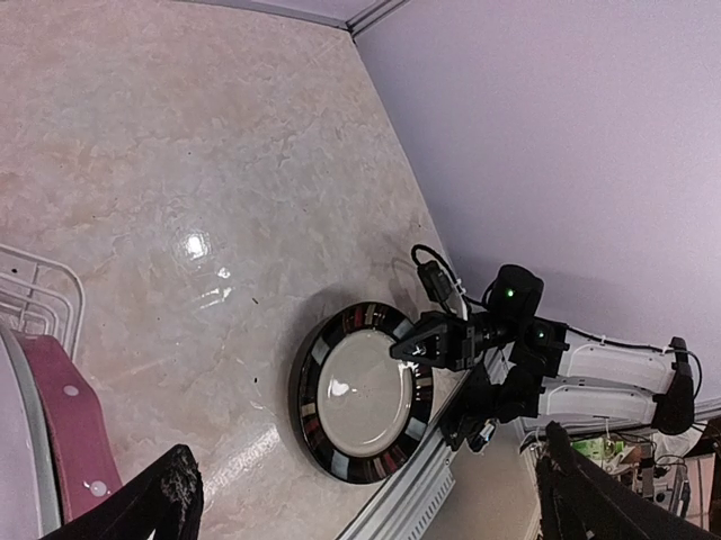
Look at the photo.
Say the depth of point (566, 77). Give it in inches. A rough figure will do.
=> Approximately 23 in.
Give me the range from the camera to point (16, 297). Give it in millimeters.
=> Estimated at 229 mm.
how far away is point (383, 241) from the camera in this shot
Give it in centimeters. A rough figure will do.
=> 61 cm, roughly.
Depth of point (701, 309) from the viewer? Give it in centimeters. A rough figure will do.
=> That's 55 cm.
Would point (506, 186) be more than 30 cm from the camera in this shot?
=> yes
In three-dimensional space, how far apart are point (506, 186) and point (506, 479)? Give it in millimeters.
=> That's roughly 618 mm.
